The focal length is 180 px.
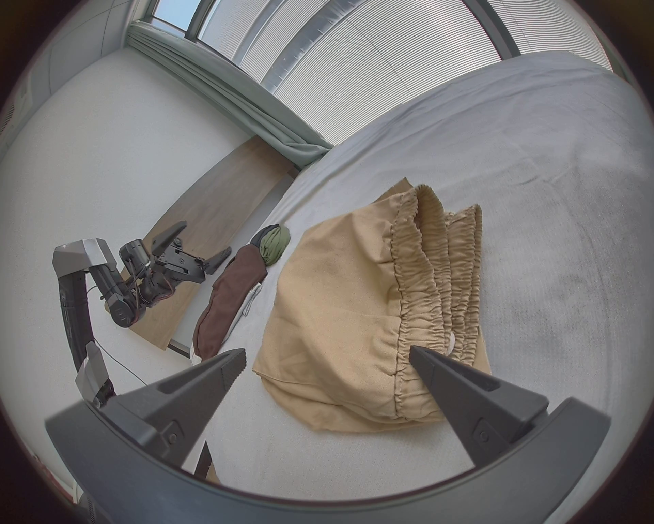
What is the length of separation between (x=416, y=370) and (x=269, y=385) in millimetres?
161

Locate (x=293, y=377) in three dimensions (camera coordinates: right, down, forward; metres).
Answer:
(-0.030, 0.103, 0.141)

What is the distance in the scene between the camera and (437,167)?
8.13 inches

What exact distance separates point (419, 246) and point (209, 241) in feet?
3.348

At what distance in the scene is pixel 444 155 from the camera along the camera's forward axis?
21.1cm

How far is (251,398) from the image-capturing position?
0.657 feet

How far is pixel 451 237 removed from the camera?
0.118 metres

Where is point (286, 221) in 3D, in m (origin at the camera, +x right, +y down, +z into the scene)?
(-0.143, -0.147, 0.616)

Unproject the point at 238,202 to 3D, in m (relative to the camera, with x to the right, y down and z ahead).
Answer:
(-0.541, -0.368, 0.985)

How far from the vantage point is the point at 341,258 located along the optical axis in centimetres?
19.6

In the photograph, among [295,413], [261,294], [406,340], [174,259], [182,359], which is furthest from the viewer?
[182,359]

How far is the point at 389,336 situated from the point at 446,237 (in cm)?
8.4

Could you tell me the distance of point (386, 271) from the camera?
13.2 centimetres

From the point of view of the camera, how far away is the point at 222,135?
976 mm

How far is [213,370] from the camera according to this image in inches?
2.34

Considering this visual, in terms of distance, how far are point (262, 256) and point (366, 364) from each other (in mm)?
457

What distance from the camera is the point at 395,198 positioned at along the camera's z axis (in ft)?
0.540

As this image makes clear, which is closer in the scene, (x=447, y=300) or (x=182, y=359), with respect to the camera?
(x=447, y=300)

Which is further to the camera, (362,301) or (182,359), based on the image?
(182,359)

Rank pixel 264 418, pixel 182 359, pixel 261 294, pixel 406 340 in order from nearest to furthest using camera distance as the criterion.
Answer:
pixel 406 340
pixel 264 418
pixel 261 294
pixel 182 359

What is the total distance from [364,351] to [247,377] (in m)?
0.232

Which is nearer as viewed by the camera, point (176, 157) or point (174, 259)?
point (174, 259)

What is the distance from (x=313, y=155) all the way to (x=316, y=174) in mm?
454
